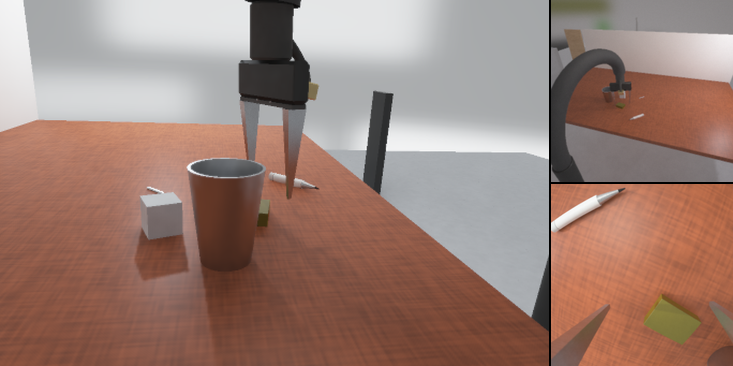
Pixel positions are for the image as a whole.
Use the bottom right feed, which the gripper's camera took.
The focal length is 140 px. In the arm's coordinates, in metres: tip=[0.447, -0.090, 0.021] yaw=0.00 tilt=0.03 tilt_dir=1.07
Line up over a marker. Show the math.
Marker: at (582, 210)
Spot straight below the gripper: (659, 294)
Gap right in the image ≈ -0.087 m
Gap up in the image ≈ 0.106 m
Image right, in the arm's axes = (cos(yaw), sin(yaw)) = (cos(0.00), sin(0.00)) = (1.000, 0.000)
Image up, in the arm's axes = (-sin(yaw), cos(yaw)) = (0.000, 1.000)
Move = gap right × image right + gap up × image up = -0.087 × (1.000, 0.000) + 0.106 × (0.000, 1.000) = (-0.087, 0.106) m
New position = tip + move = (0.447, -0.090) + (-0.087, 0.106) = (0.360, 0.016) m
Distance to move = √((-0.087)² + 0.106²) = 0.137 m
Lined up before moving (within 0.02 m)? 0.137 ≥ 0.02, so no
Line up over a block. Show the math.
Block: at (671, 319)
Spot straight below the gripper: (659, 294)
Gap right in the image ≈ 0.013 m
Gap up in the image ≈ -0.025 m
Image right, in the arm's axes = (cos(yaw), sin(yaw)) = (cos(0.00), sin(0.00)) = (1.000, 0.000)
Image up, in the arm's axes = (-sin(yaw), cos(yaw)) = (0.000, 1.000)
Move = gap right × image right + gap up × image up = 0.013 × (1.000, 0.000) + (-0.025) × (0.000, 1.000) = (0.013, -0.025) m
New position = tip + move = (0.447, -0.090) + (0.013, -0.025) = (0.460, -0.115) m
Distance to move = √(0.013² + (-0.025)²) = 0.028 m
Lined up before moving (within 0.02 m)? 0.028 ≥ 0.02, so no
